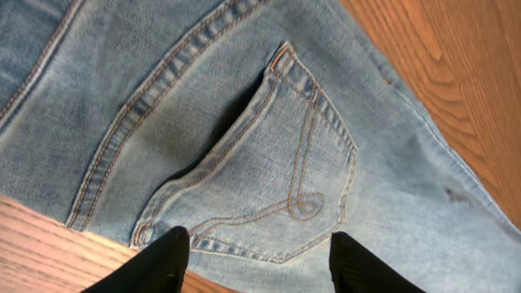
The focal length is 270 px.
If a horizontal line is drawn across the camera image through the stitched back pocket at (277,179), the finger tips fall below it.
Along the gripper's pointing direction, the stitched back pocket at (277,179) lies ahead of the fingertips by 126 mm.
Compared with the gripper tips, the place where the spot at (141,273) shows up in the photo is lower.
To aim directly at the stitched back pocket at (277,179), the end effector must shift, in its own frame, down.
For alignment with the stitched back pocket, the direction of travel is right.
